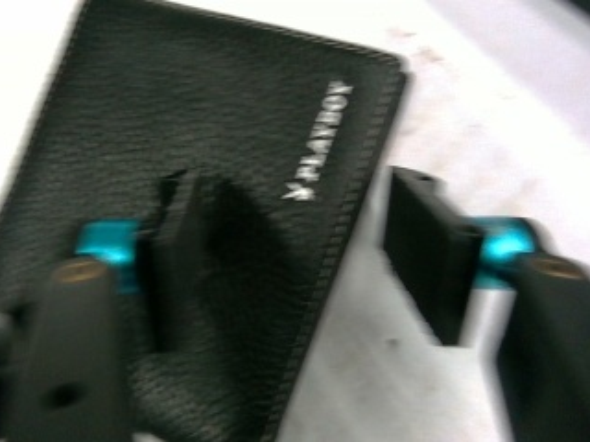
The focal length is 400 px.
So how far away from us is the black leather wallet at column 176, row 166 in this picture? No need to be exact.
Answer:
10 centimeters
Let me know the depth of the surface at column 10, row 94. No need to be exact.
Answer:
13 centimeters
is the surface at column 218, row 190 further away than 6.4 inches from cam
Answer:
No
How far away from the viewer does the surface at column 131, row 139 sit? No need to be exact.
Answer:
10 centimeters
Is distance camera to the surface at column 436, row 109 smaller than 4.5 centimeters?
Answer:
No
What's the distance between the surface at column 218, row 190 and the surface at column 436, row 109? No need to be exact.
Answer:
6 centimeters
